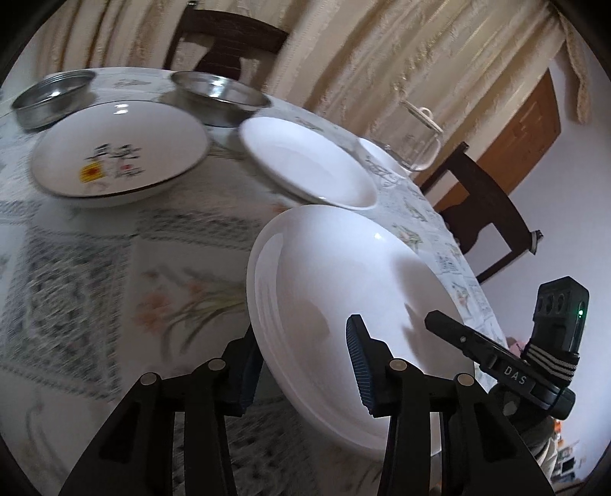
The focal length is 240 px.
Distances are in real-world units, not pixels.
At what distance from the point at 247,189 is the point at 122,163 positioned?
0.429ft

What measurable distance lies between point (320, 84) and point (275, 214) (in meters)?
0.680

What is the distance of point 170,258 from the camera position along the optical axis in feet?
0.453

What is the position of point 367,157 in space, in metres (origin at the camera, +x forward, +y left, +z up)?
(0.348, -0.100, 0.164)

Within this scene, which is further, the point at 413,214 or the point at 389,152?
the point at 389,152

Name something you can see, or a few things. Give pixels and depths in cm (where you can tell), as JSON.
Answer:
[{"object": "table", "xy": [76, 274]}, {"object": "decorated plate", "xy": [118, 150], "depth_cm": 15.7}, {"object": "plain white plate", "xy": [306, 164], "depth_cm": 32.2}]

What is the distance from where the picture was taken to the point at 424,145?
0.550 metres

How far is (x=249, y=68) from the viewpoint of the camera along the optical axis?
59.1 cm

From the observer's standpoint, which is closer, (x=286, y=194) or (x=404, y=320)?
(x=404, y=320)

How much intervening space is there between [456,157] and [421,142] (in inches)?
7.06

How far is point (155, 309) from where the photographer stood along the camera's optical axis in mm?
115

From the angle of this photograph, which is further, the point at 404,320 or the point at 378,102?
the point at 378,102

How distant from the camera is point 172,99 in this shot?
0.272 metres

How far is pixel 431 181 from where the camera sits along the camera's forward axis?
679 millimetres

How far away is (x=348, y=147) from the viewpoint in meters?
0.495

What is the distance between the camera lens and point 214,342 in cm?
12.3

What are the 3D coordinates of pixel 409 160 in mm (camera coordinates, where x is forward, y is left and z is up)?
(593, -300, 283)

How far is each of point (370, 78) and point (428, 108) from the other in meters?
0.290
